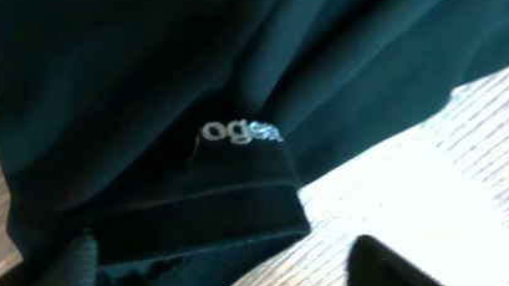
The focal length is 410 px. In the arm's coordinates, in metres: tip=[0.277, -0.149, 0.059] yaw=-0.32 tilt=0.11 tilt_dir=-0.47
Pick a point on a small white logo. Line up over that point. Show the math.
Small white logo: pixel (240, 131)
Where the gripper would land: (213, 198)
Offset right in the image ≈ 0.010 m
Offset up in the image ≈ 0.012 m
Image right, in the arm's axes = (cos(yaw), sin(yaw)) = (cos(-0.32), sin(-0.32)) = (0.949, -0.315)
Image up, in the arm's axes = (-sin(yaw), cos(yaw)) = (0.315, 0.949)
Move = offset right × image right + offset up × image up = 0.010 × (0.949, -0.315) + 0.012 × (0.315, 0.949) = (0.013, 0.008) m
New position = tip + move = (0.277, -0.149) + (0.013, 0.008) = (0.290, -0.141) m
Distance to move = √(0.013² + 0.008²) = 0.015 m
Lined up before the move (within 0.02 m)? 0.015 < 0.02, so yes
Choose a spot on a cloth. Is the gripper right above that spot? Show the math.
Cloth: pixel (238, 5)
Where the gripper would land: (213, 198)
Offset right in the image ≈ 0.009 m
Offset up in the image ≈ 0.048 m
Image right, in the arm's axes = (cos(yaw), sin(yaw)) = (cos(-0.32), sin(-0.32)) = (0.949, -0.315)
Image up, in the arm's axes = (-sin(yaw), cos(yaw)) = (0.315, 0.949)
Move = offset right × image right + offset up × image up = 0.009 × (0.949, -0.315) + 0.048 × (0.315, 0.949) = (0.024, 0.043) m
New position = tip + move = (0.277, -0.149) + (0.024, 0.043) = (0.301, -0.106) m
Distance to move = √(0.024² + 0.043²) = 0.049 m
Lined up (within 0.02 m)? 0.049 ≥ 0.02, so no
